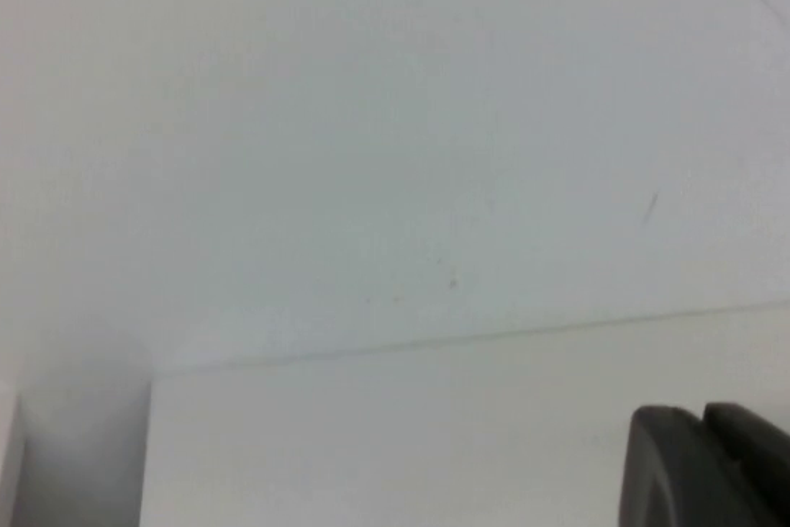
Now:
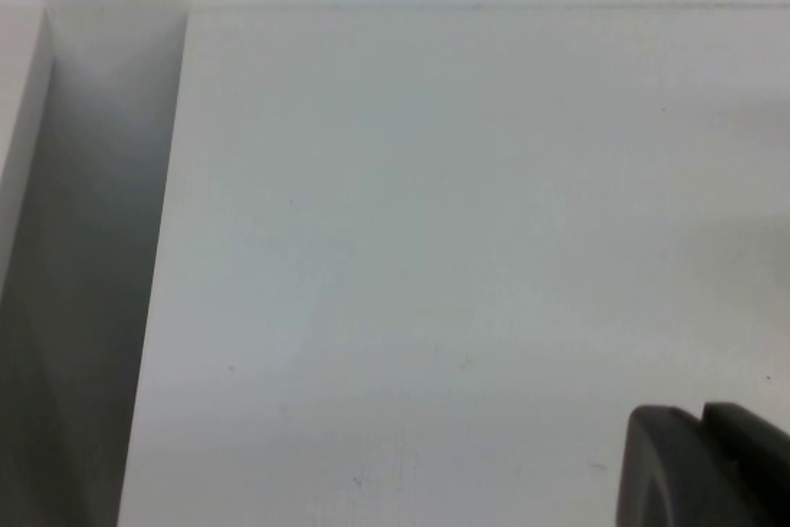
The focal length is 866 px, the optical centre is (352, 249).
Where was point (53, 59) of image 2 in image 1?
[26, 437]
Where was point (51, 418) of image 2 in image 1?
out of view
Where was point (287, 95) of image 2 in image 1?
[246, 459]
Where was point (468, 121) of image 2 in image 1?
[416, 469]
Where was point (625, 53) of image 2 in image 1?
[552, 380]
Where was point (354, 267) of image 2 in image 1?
out of view
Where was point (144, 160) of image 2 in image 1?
[114, 517]
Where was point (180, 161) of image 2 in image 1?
out of view
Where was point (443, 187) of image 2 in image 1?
out of view
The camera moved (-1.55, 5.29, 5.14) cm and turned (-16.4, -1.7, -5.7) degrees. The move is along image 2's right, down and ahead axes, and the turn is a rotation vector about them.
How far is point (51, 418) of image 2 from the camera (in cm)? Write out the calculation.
Match in image 1: out of view, so can't triangulate
Depth by eye: about 73.0 cm
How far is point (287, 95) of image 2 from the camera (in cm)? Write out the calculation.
Match in image 1: (246, 459)
Lens distortion: small
Corrected for the turn = (246, 459) rotated by (16.4, 1.7, 5.7) degrees = (267, 197)
Shift in y = 197 - 95 = 102 px
Pixels from centre = 197 - 249 = -52 px
Depth = (focal length * move down - pixels from centre * move ahead) / shift = (866 * 5.29 - (-52) * 5.14) / 102 = (4581.14 - (-267.28)) / 102 = 4848.42 / 102 = 47.5 cm
